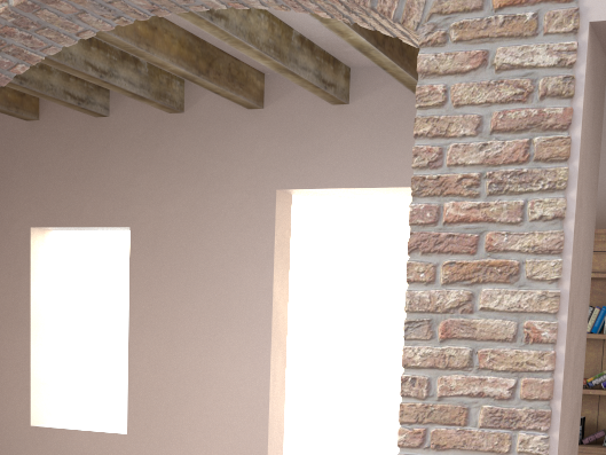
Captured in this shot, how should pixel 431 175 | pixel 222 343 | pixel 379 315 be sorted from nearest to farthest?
pixel 431 175
pixel 222 343
pixel 379 315

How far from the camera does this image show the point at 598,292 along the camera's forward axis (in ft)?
18.2

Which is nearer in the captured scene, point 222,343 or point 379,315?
point 222,343

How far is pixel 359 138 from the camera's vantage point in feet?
20.3

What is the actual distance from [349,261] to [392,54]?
4.17m

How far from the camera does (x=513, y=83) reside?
2894mm

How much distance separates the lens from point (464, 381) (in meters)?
2.85

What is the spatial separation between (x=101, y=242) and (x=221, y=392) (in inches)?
167

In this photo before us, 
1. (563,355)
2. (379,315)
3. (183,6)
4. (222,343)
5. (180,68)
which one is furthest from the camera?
(379,315)

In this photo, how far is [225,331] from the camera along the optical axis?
642 centimetres

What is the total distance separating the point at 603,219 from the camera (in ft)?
18.4

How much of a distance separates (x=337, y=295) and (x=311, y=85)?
3723 mm

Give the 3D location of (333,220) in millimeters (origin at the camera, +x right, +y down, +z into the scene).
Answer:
(270, -43, 9371)

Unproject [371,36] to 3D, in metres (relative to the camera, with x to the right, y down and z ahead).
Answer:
(0.31, -0.82, 4.98)

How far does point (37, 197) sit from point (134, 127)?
2.78 feet

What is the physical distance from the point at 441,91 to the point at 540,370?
800 mm

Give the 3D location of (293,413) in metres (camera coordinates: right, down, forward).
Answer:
(-0.08, 1.66, 9.34)

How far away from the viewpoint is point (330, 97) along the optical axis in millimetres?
6100

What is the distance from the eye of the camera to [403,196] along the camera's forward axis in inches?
255

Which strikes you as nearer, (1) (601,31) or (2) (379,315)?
(1) (601,31)

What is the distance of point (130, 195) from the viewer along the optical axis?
266 inches

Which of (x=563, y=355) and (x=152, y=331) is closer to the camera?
(x=563, y=355)

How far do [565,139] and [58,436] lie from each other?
16.0ft
